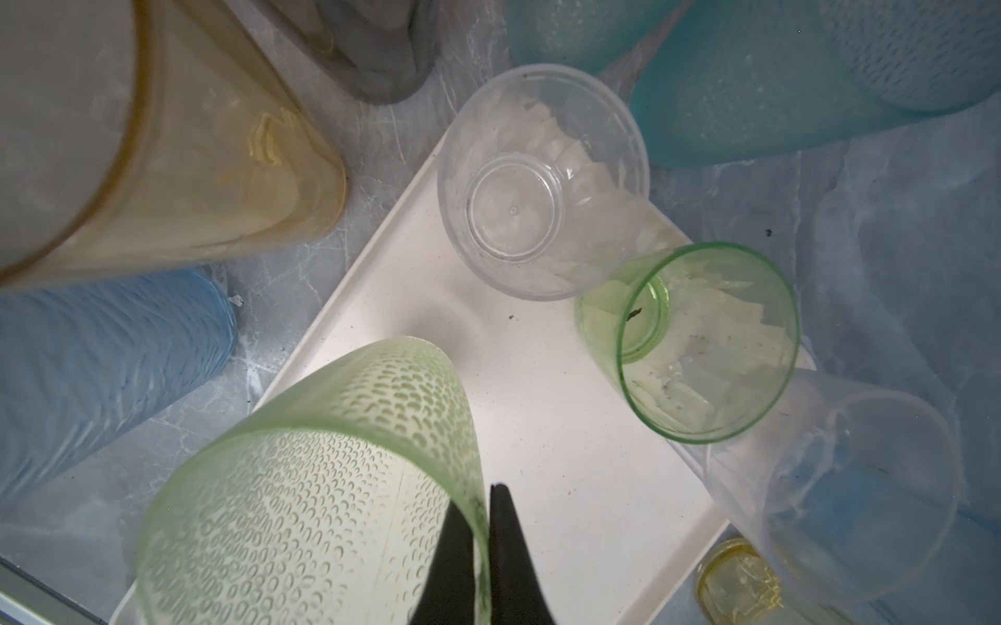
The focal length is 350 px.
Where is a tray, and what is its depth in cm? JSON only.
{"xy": [620, 517], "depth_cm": 22.8}
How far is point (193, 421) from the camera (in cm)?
20.0
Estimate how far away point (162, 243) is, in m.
0.08
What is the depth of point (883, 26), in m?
0.09
